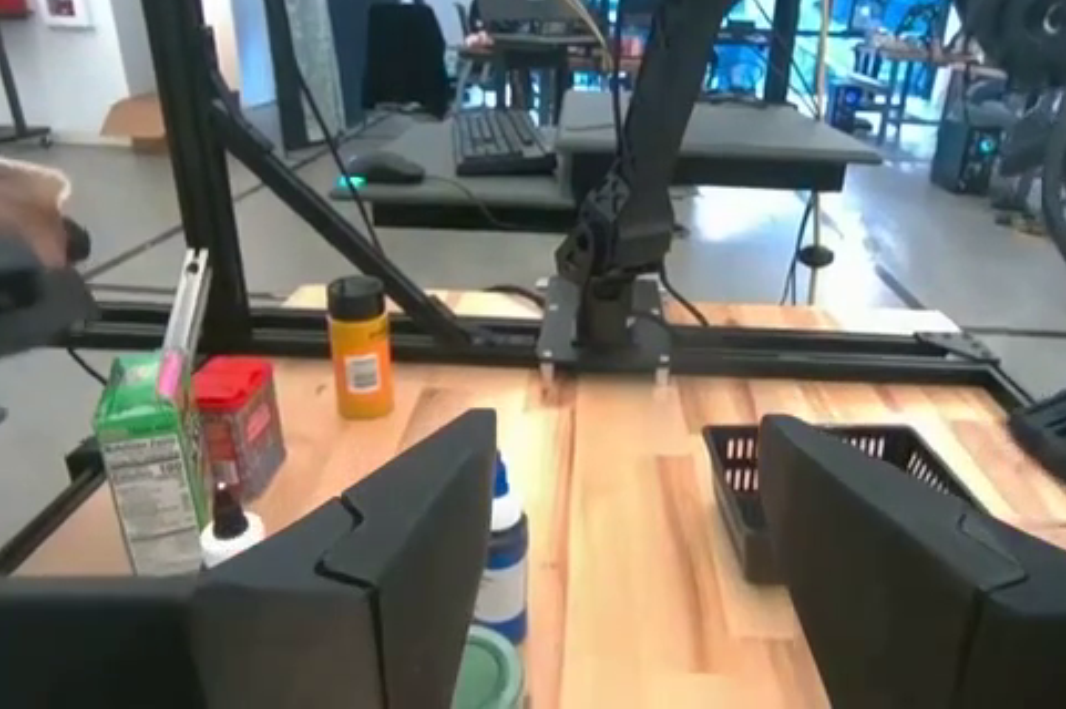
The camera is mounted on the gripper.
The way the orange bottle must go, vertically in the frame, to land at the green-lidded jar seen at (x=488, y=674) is down.
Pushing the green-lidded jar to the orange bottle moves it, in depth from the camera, farther
